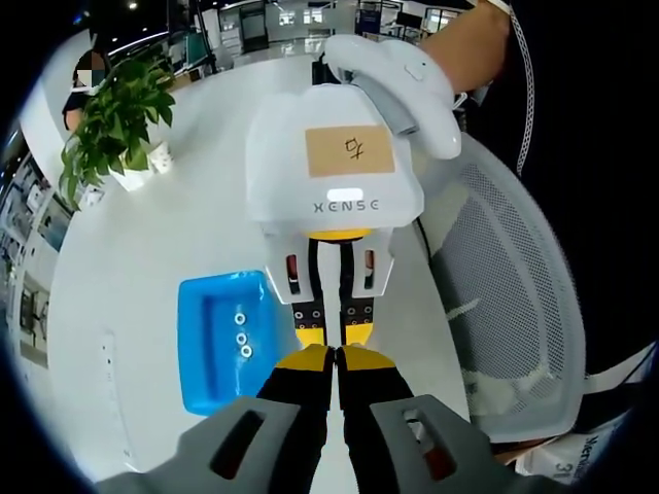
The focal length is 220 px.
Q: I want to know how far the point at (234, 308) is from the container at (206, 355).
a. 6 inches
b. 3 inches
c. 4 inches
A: b
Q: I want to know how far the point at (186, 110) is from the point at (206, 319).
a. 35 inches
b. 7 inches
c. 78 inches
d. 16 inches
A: a
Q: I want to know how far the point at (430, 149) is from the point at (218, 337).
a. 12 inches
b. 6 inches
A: a
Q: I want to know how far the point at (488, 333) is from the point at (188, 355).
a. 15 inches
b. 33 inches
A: a
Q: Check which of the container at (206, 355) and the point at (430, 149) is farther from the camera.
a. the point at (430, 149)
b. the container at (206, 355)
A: b
